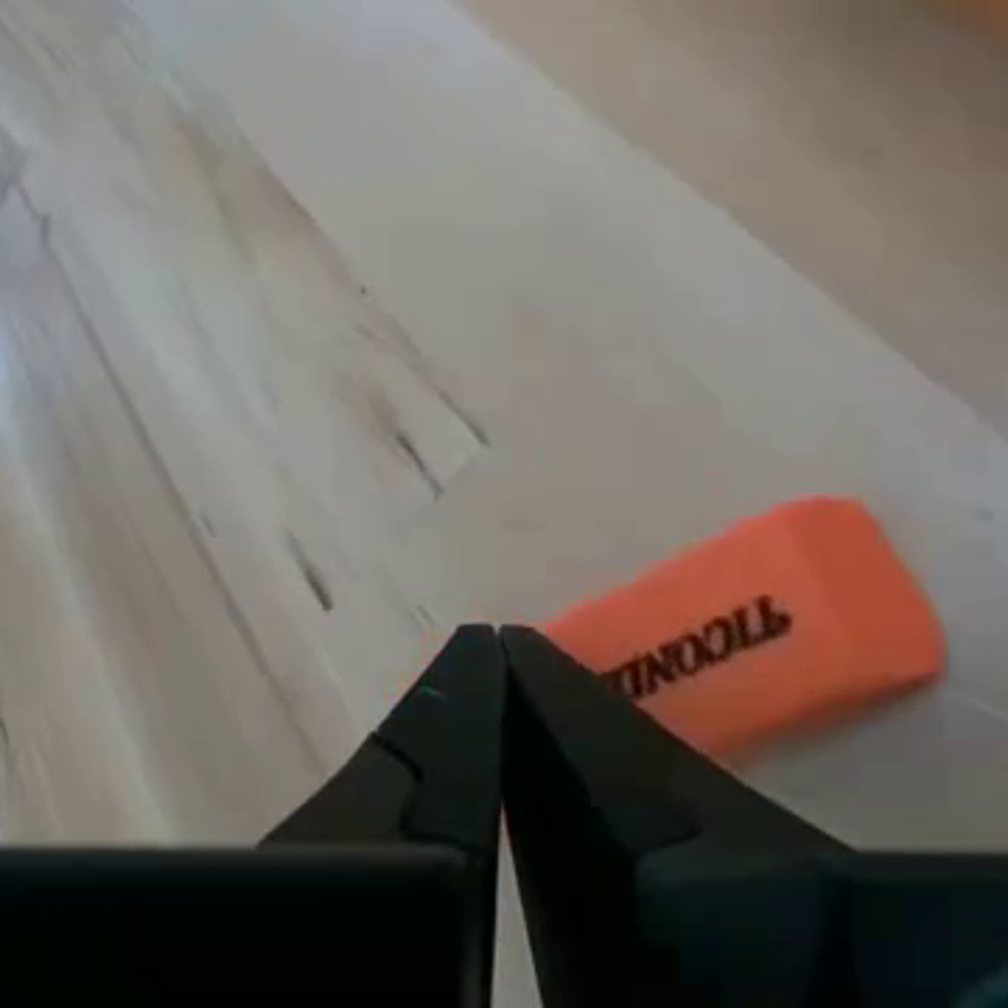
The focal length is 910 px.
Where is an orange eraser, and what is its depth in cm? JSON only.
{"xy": [746, 665], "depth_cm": 9.9}
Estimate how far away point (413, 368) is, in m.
0.145
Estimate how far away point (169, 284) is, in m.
0.188
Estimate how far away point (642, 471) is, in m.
0.119
